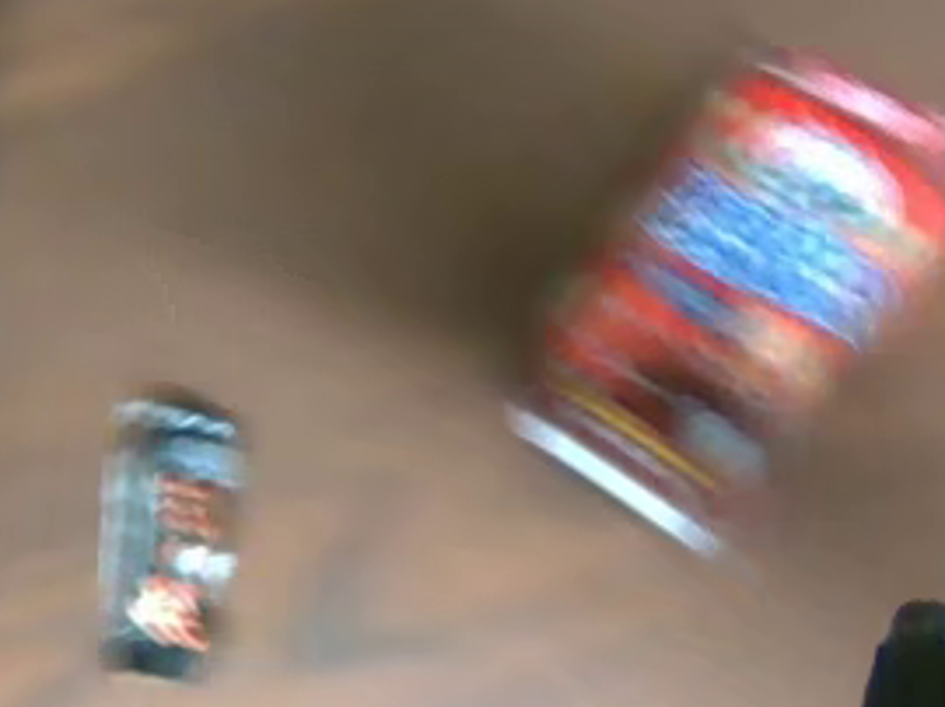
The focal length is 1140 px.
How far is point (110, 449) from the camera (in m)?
0.374
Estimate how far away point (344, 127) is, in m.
0.400
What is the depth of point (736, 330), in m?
0.315
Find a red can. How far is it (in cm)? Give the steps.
Pixel: (785, 243)
Opposite edges: (588, 476), (897, 101)
Apparent size = √((897 − 588)² + (476 − 101)²) = 486 px
Physical size ≈ 14.2 cm
Depth = focal length × physical size ÷ apparent size = 1140 × 14.2 ÷ 486 = 33.3 cm
